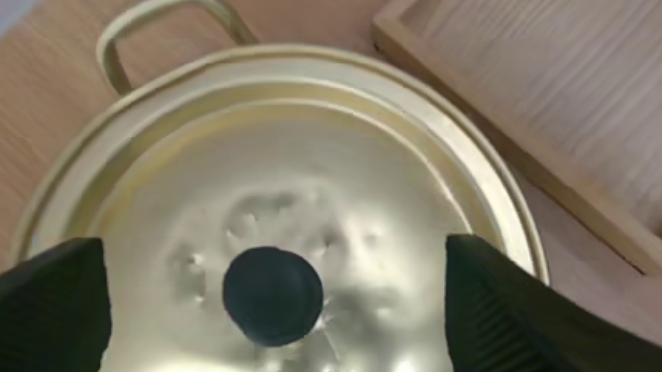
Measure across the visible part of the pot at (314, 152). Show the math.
Real size ~ 16.9 cm
Edges: (19, 236), (537, 236)
Size in pixels = 537 - 19 = 518 px
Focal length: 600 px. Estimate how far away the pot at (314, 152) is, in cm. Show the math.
Distance = focal length * real size / size in pixels = 600 * 16.9 / 518 = 19.6 cm
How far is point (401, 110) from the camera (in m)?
0.21
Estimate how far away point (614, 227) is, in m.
0.24
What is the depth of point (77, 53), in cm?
30.4
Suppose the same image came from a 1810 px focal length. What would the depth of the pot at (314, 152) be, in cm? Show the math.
Distance = focal length * real size / size in pixels = 1810 * 16.9 / 518 = 59.1 cm
